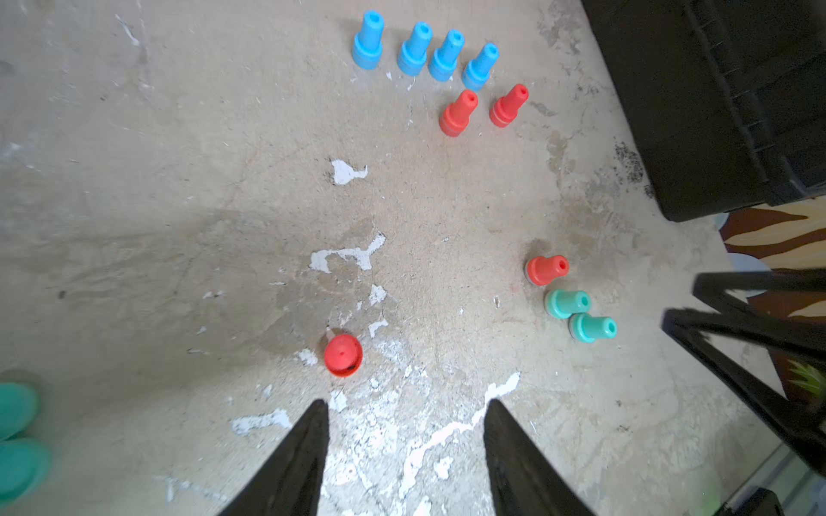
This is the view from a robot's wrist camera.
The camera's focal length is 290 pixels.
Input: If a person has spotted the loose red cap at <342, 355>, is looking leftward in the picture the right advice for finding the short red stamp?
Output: no
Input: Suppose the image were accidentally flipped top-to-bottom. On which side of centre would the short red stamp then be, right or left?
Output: right
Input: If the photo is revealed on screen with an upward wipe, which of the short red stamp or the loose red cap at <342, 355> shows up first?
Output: the loose red cap
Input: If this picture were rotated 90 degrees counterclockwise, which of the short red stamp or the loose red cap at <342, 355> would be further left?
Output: the short red stamp
